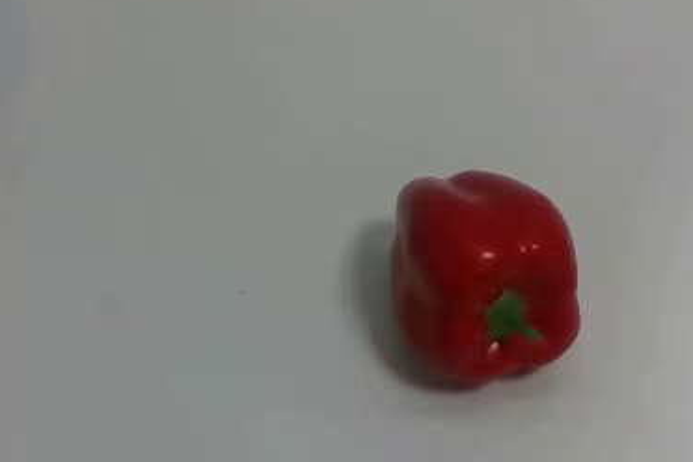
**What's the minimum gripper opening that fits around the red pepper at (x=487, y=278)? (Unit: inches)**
2.8

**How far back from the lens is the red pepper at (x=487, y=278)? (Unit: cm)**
42.0

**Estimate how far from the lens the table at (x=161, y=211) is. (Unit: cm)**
51.0

